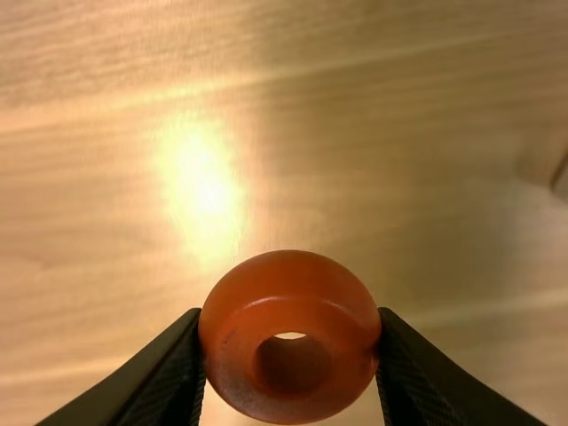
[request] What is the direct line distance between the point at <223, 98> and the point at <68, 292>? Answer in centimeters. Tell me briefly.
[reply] The estimated distance from the point at <68, 292> to the point at <223, 98> is 15.3 centimeters.
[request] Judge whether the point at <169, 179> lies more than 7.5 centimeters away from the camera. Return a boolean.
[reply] true
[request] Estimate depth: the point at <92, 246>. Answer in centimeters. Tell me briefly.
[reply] The point at <92, 246> appears at a camera distance of 19.8 centimeters.
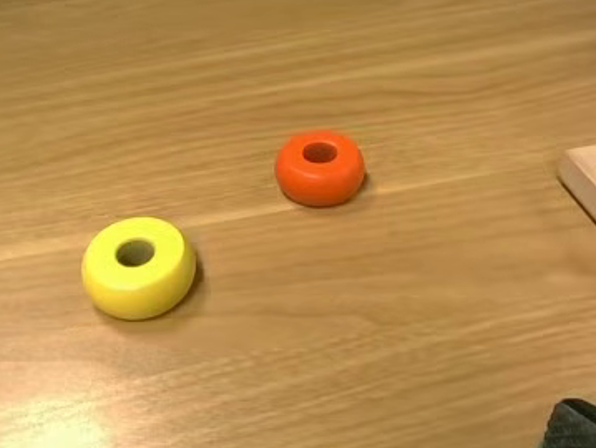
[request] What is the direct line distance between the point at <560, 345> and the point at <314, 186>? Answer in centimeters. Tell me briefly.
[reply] The estimated distance from the point at <314, 186> to the point at <560, 345> is 12.3 centimeters.
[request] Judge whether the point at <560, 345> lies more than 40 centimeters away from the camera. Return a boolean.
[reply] false
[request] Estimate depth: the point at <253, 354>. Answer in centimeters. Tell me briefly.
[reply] The point at <253, 354> appears at a camera distance of 25.7 centimeters.
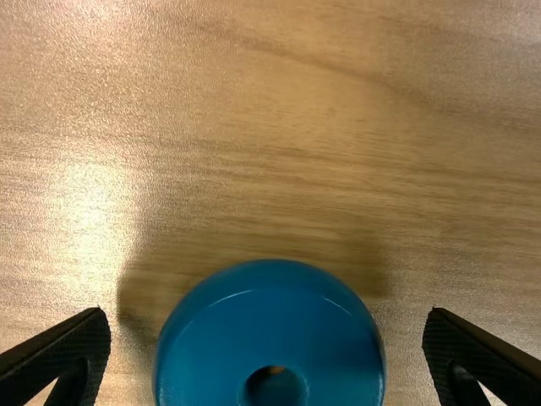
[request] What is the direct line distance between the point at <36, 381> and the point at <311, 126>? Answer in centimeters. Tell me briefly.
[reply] The estimated distance from the point at <311, 126> to the point at <36, 381> is 9.0 centimeters.
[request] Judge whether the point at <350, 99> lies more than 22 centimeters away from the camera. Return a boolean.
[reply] false
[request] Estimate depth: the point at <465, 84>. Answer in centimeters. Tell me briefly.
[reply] The point at <465, 84> appears at a camera distance of 9.6 centimeters.
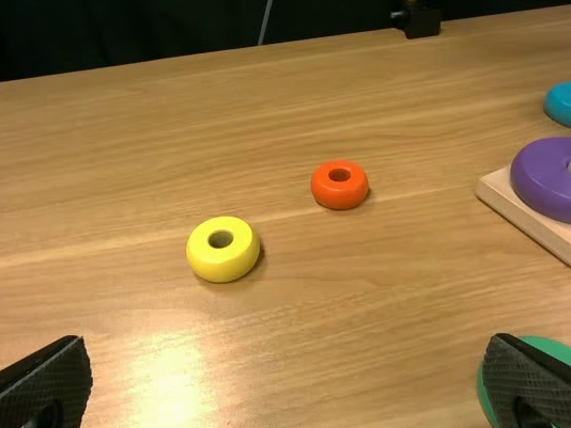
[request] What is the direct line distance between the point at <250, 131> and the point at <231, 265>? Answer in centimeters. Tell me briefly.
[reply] The estimated distance from the point at <231, 265> to the point at <250, 131> is 18.6 centimeters.
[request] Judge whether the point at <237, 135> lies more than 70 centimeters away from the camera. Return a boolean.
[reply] false
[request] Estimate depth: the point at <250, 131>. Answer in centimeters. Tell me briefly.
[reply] The point at <250, 131> appears at a camera distance of 41.1 centimeters.
